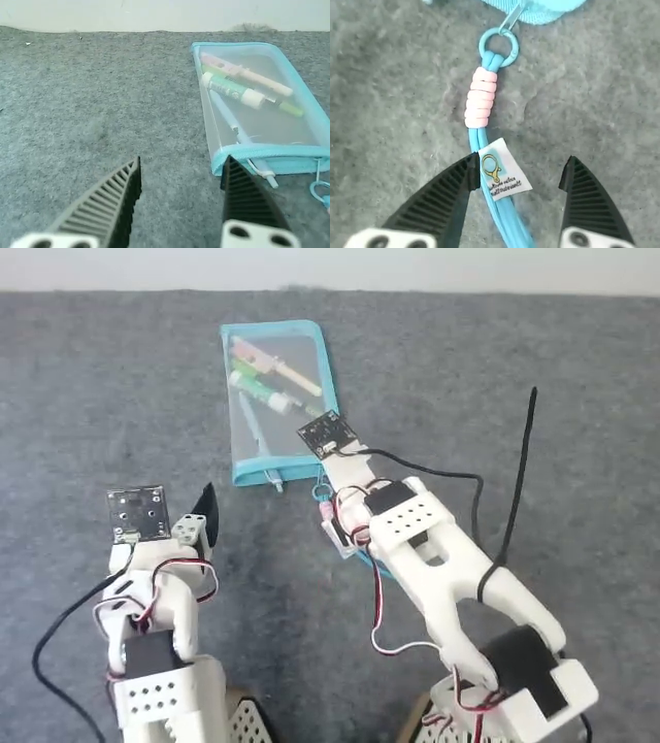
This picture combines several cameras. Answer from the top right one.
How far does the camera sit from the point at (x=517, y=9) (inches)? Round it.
Approximately 5 inches.
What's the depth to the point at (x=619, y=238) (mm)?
Approximately 77 millimeters.
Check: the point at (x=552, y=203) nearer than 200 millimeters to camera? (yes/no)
Yes.
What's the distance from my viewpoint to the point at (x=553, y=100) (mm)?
Approximately 145 millimeters.
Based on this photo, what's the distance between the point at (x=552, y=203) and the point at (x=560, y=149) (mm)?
Approximately 37 millimeters.
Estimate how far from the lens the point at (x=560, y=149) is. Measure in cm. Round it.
Approximately 15 centimeters.
